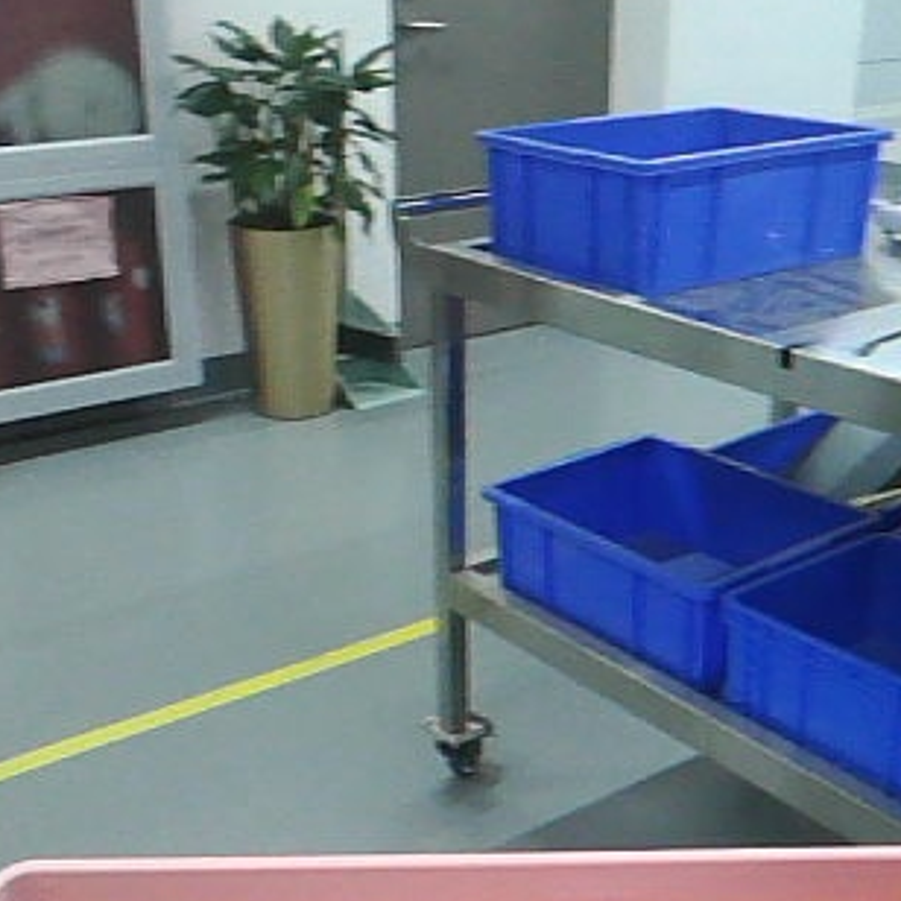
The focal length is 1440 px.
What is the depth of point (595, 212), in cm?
189.5
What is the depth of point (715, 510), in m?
2.26
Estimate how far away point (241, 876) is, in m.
0.44
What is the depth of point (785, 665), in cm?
178.5
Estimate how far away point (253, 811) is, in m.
2.35
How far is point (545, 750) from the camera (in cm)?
246.3
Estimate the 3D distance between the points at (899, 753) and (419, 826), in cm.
88.9
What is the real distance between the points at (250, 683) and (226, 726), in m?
0.29
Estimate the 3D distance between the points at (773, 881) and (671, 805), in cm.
199.2
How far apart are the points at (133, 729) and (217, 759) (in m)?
0.17
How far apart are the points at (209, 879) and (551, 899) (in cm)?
10.6
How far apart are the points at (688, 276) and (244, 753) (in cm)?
113.5
